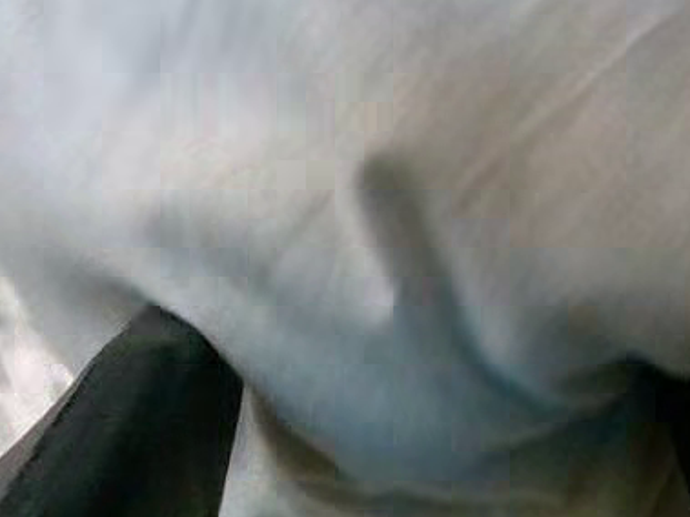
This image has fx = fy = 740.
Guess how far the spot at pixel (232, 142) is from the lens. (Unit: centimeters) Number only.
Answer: 7.1
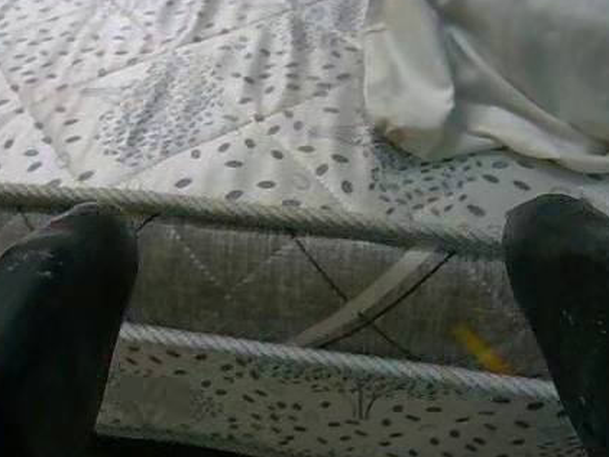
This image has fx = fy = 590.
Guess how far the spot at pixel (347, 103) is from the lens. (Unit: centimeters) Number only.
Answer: 34.3
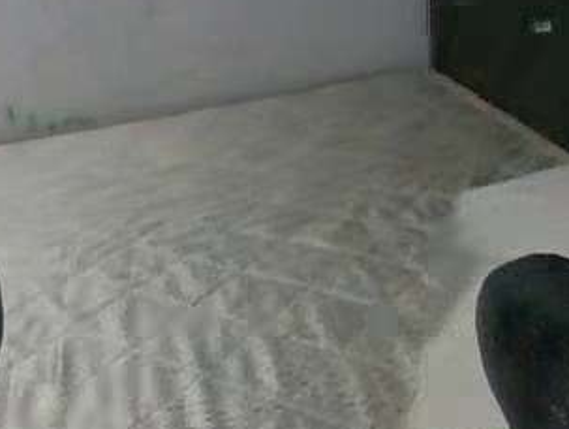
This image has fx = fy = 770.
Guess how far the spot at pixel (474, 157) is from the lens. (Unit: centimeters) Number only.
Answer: 118.1
